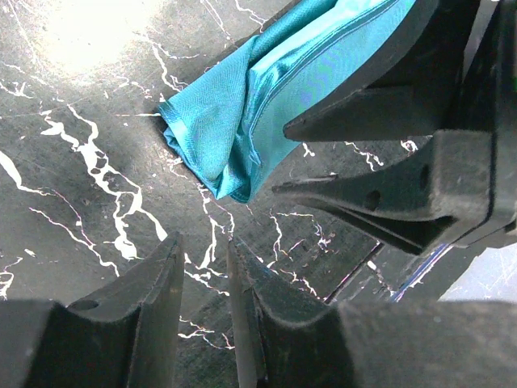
1. In order to align with the cloth at x=226, y=116, should the arm translate left or right? Format: JSON
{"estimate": "right"}
2. How far away along the pointing direction is the cloth at x=226, y=116 from the gripper fingertips? Measure in centimeters. Format: JSON
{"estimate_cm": 9.5}
